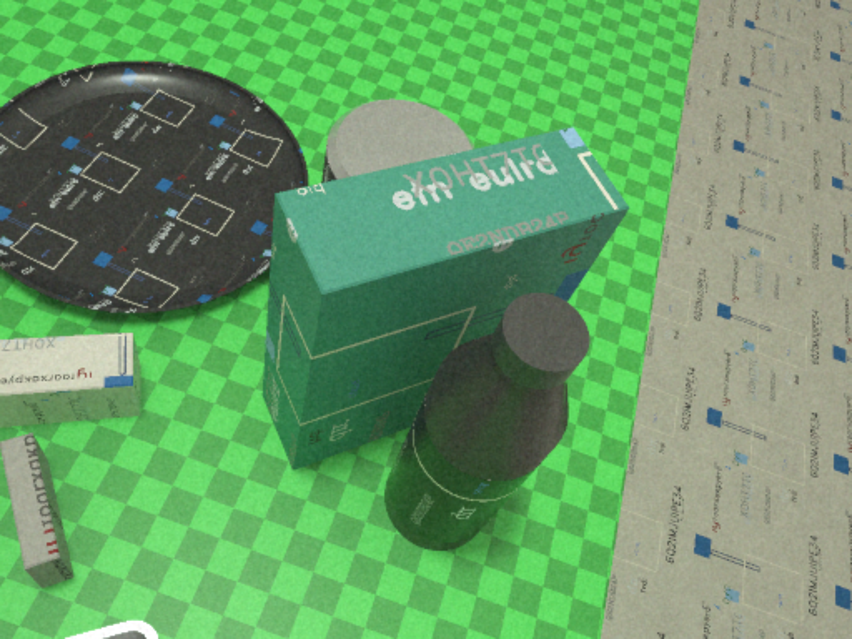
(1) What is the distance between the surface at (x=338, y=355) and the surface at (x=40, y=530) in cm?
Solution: 14.5 centimeters
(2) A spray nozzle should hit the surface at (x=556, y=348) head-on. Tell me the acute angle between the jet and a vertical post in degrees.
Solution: 0°
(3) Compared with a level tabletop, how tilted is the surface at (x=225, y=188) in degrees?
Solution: 0°
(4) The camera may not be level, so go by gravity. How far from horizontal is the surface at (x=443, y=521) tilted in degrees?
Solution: 90°
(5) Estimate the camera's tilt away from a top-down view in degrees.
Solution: 34°
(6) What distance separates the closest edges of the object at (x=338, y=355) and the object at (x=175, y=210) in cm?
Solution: 5.7 centimeters
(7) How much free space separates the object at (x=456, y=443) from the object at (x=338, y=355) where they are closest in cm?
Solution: 1.3 centimeters
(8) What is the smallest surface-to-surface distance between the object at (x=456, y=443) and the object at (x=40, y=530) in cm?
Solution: 14.3 centimeters
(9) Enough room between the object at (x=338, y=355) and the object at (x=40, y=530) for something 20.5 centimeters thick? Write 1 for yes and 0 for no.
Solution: 0
